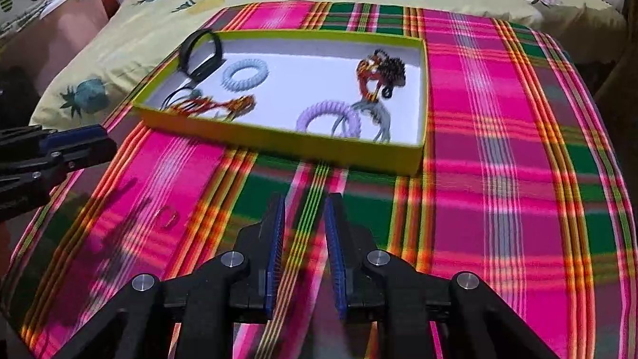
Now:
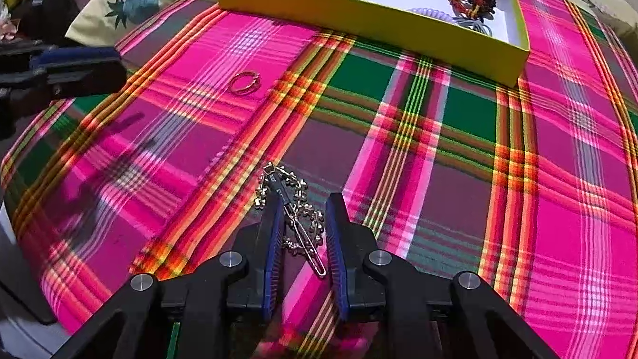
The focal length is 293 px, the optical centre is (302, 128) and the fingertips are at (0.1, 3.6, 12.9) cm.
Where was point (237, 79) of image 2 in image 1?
[161, 214]
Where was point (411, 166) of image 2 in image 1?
[301, 283]
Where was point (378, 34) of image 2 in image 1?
[277, 147]
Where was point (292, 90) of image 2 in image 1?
[204, 221]
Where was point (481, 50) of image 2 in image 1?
[373, 153]
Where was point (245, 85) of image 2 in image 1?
[167, 220]
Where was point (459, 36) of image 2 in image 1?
[348, 146]
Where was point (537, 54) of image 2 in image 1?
[454, 116]
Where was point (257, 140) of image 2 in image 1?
[181, 271]
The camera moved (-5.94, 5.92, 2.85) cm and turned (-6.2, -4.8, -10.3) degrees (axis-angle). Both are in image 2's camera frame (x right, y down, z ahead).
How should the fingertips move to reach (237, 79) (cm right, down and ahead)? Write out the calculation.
In image 1: (161, 214)
Lens distortion: too large to triangulate
Depth by eye ≈ 19.8 cm
Right of the camera = (x − centre x) × depth / focal length = (237 − 302) × 19.8 / 293 = -4.4 cm
Down from the camera = (y − centre y) × depth / focal length = (79 − 128) × 19.8 / 293 = -3.3 cm
Offset = (right, down, depth) − fingertips = (-4.4, -3.3, 19.8) − (0.1, 3.6, 12.9) = (-4.5, -6.9, 6.9) cm
Between the fingers? no
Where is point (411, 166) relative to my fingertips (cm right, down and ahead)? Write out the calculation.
In image 1: (301, 283)
Lens distortion: too large to triangulate
Depth by eye ≈ 14.5 cm
Right of the camera ≈ 5.7 cm
Down from the camera ≈ 1.9 cm
Offset = (right, down, depth) − fingertips = (5.7, 1.9, 14.5) − (0.1, 3.6, 12.9) = (5.6, -1.7, 1.6) cm
Between the fingers? no
